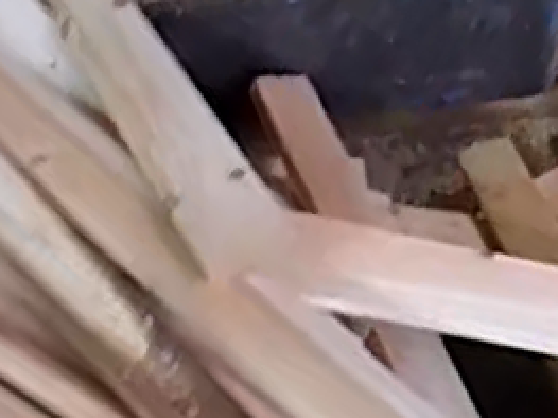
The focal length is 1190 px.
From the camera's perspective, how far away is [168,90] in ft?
2.251

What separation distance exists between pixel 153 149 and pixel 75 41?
0.385 ft

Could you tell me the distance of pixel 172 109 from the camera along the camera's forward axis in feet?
2.210

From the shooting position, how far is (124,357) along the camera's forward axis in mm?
604

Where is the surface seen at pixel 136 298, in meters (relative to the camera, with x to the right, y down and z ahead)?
(-0.074, 0.046, 0.619)

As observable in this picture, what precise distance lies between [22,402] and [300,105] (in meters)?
0.290

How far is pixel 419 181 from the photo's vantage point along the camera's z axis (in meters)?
0.992

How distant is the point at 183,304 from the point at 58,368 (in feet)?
0.233

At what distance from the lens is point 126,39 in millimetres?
718

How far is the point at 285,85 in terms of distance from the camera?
2.583 ft

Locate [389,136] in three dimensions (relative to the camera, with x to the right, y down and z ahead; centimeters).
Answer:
(9.2, -6.0, 98.7)

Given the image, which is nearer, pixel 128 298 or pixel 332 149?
pixel 128 298

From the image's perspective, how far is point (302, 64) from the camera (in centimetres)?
78.7

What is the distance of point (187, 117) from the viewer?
668 mm

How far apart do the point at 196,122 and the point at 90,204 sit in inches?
3.03

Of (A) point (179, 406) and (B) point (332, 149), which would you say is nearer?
(A) point (179, 406)

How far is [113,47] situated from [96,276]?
0.160 m

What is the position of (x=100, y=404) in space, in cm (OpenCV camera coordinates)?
(-8.9, 9.7, 59.5)

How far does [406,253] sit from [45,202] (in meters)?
0.202

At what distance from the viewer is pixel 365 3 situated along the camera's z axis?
2.498ft
